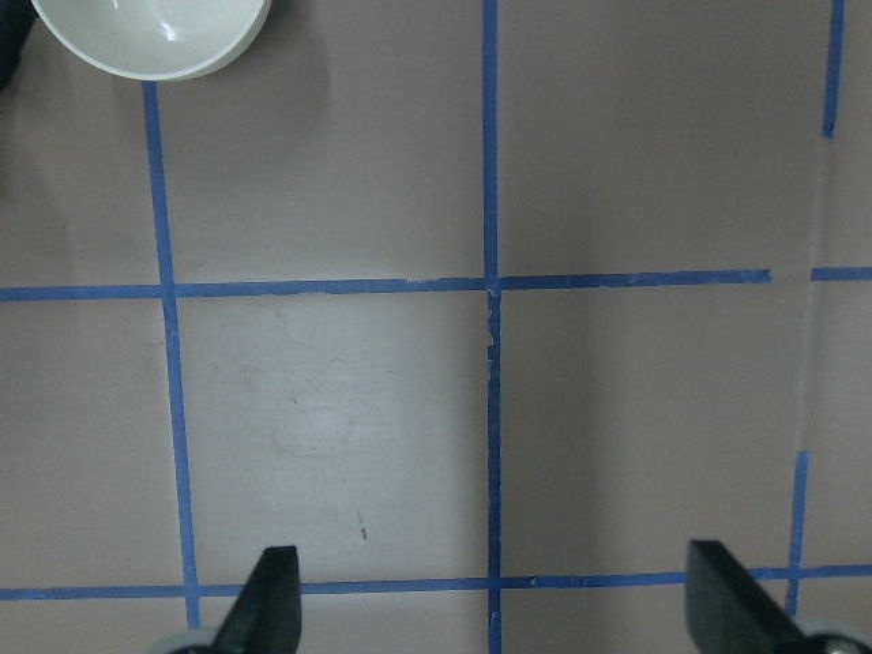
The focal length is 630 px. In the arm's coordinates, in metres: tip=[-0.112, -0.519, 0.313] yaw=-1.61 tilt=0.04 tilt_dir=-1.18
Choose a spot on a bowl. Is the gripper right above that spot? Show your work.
Bowl: pixel (138, 40)
Where the gripper would land: (445, 365)
Gap right in the image ≈ -0.203 m
Gap up in the image ≈ 0.232 m
Image right, in the arm's axes = (cos(yaw), sin(yaw)) = (cos(-1.61), sin(-1.61)) = (-0.039, -0.999)
Image up, in the arm's axes = (-sin(yaw), cos(yaw)) = (0.999, -0.039)
Move = gap right × image right + gap up × image up = -0.203 × (-0.039, -0.999) + 0.232 × (0.999, -0.039) = (0.240, 0.194) m
Goal = tip + move = (-0.112, -0.519) + (0.240, 0.194) = (0.128, -0.325) m
Length of the move = √(0.240² + 0.194²) = 0.309 m
Lined up (within 0.02 m)? 0.309 ≥ 0.02, so no
